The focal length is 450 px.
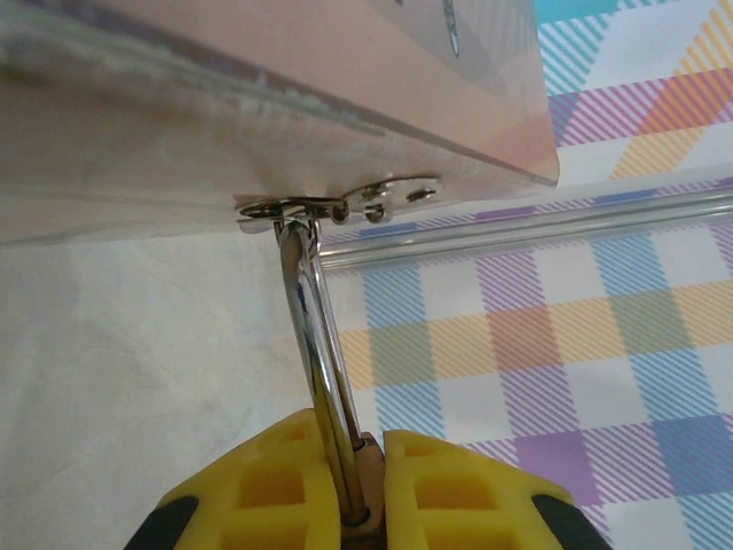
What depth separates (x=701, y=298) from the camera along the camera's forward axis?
0.636 metres

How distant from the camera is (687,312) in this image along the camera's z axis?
2.068ft

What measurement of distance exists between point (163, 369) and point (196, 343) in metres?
0.043

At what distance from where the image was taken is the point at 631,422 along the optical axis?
581 millimetres

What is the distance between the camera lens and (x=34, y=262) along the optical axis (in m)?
0.153

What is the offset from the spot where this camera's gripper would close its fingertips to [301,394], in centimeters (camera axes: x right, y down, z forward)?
(-6.7, 10.0, 41.9)

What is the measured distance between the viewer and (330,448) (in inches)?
2.82

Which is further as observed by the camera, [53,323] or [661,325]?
[661,325]

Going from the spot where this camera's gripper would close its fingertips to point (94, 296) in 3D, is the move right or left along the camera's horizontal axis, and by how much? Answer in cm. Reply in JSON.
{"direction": "left", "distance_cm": 10.9}

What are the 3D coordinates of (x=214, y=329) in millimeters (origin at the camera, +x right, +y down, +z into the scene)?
(-96, 35, 296)

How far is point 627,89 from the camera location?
1.528 ft

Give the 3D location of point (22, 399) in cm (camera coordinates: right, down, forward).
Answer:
(-10.7, 3.9, 14.1)

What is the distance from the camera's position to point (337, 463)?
71 millimetres

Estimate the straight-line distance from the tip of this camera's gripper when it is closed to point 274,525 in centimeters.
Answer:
3.7

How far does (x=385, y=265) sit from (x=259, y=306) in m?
0.336

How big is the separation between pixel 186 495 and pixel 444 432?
59.8 cm

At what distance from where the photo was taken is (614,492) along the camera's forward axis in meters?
0.552

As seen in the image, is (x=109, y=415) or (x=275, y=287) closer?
(x=109, y=415)

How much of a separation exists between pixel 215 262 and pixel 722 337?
0.675 m

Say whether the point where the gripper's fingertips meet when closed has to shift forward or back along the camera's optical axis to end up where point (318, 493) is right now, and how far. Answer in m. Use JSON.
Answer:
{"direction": "back", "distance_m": 0.029}

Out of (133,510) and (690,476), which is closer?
(133,510)

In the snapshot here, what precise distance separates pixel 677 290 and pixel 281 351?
57.5 centimetres

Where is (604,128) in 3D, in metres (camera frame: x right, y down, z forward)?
(0.285, -0.172, 0.520)

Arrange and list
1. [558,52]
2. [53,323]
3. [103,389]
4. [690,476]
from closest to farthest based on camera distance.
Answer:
[53,323], [103,389], [558,52], [690,476]

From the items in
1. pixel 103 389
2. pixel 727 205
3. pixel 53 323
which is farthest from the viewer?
pixel 727 205

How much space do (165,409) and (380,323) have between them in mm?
472

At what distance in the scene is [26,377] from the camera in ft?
0.471
